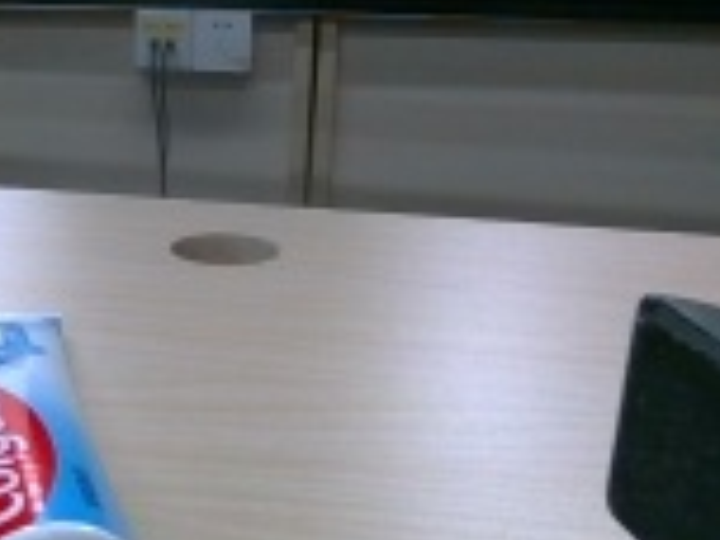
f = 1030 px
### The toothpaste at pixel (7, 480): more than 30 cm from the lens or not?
No.

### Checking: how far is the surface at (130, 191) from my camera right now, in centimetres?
I'd say 154.5 cm.

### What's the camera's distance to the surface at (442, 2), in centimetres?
Around 114.0 cm.

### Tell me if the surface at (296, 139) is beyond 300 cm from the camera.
No.

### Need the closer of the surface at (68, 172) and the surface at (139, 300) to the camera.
Closer: the surface at (139, 300)

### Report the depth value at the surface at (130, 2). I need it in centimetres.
I'd estimate 117.1 cm.

